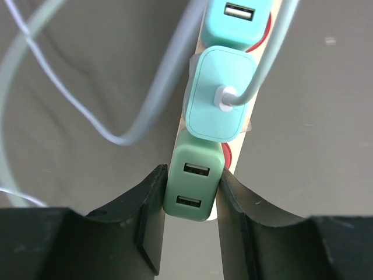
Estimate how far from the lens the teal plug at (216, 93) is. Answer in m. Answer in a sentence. The range from the camera to the teal plug at (216, 93) is 0.099 meters.
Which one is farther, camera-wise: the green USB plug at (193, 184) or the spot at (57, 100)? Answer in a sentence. Of the pair the green USB plug at (193, 184) and the spot at (57, 100), the one farther out is the spot at (57, 100).
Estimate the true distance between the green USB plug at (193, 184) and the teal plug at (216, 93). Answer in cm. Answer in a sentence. A string stretched from the green USB plug at (193, 184) to the teal plug at (216, 93) would measure 4.6 centimeters.
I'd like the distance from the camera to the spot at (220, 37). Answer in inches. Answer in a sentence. The spot at (220, 37) appears at a camera distance of 3.7 inches.
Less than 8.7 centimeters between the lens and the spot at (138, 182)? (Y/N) N
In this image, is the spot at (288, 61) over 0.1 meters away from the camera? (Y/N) Y
